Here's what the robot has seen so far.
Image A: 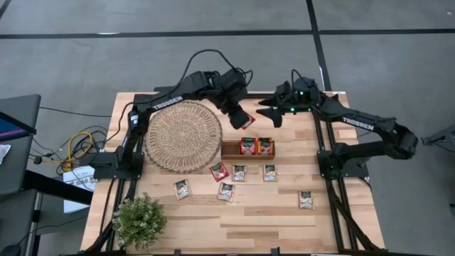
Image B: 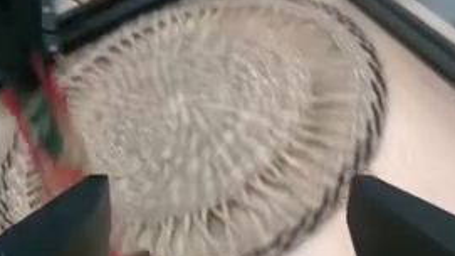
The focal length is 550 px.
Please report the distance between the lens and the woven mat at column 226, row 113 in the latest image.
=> 494mm, roughly.
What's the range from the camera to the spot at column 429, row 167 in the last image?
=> It's 403mm away.
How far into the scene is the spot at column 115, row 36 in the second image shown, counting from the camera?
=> I'd estimate 649mm.
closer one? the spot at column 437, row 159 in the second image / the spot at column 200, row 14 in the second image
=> The spot at column 437, row 159 in the second image.
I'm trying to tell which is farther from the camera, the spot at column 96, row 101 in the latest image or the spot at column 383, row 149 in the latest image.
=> The spot at column 96, row 101 in the latest image is farther.
